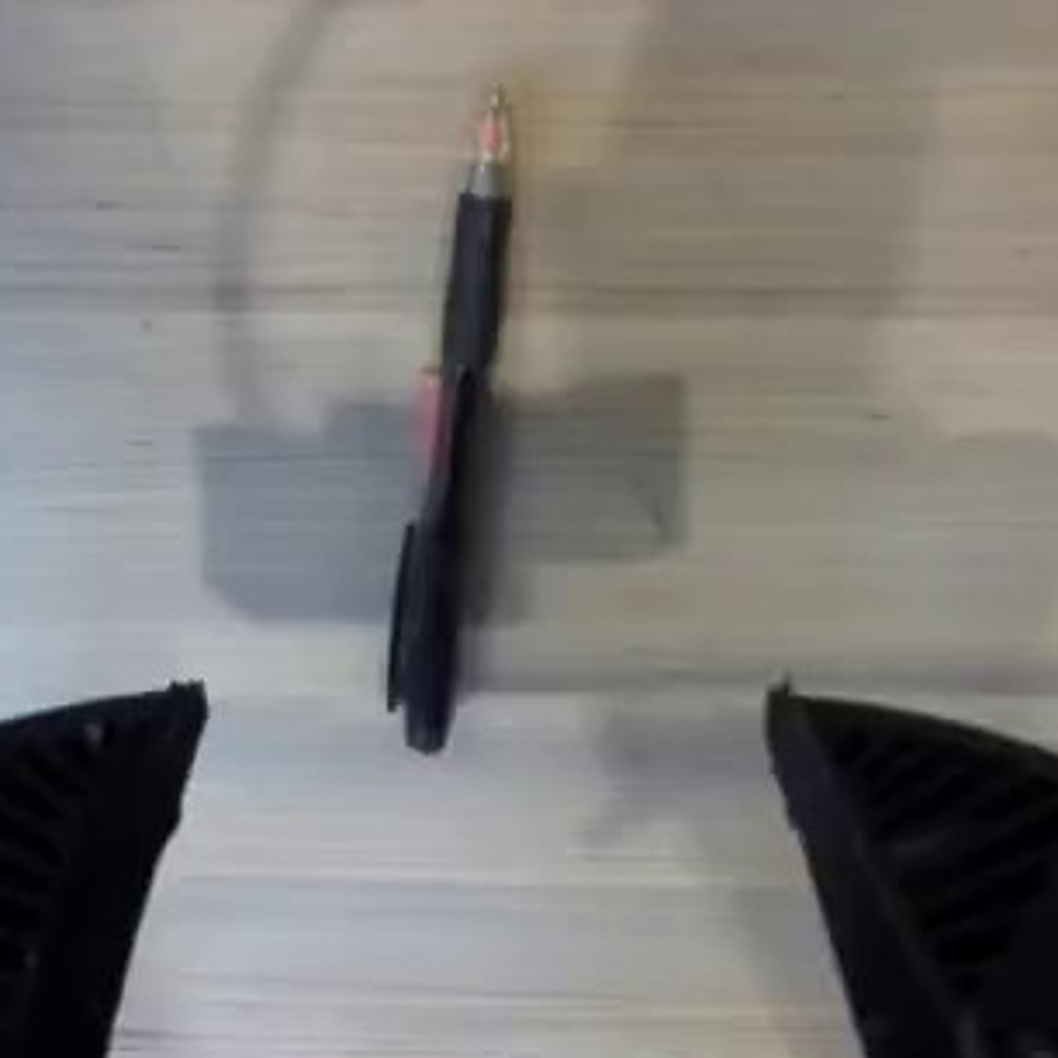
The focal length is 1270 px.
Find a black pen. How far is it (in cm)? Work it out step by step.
Location: (461, 385)
Edge pixels: (413, 747), (492, 98)
Size in pixels = √((492 - 413)² + (747 - 98)²) = 654 px
Physical size ≈ 14.4 cm
Distance = focal length · physical size / size in pixels = 1270 · 14.4 / 654 = 28.0 cm
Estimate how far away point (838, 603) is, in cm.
28.9
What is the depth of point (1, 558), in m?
0.29
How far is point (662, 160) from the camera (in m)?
0.25
